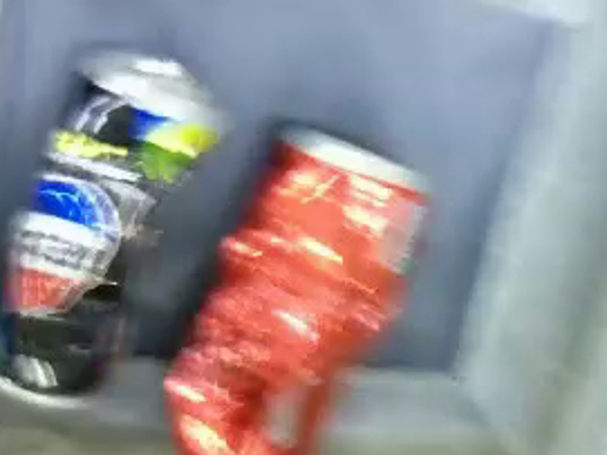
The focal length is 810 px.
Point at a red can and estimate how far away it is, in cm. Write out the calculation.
Location: (278, 317)
Edge pixels: (219, 274), (360, 357)
Size in pixels = sqrt((360 - 219)^2 + (357 - 274)^2) = 164 px
True size ≈ 5.7 cm
Depth = focal length * true size / size in pixels = 810 * 5.7 / 164 = 28.2 cm
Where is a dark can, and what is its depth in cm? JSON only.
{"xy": [90, 247], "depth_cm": 24.5}
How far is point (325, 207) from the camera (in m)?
0.256
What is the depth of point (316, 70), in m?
0.282
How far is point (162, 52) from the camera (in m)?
0.265
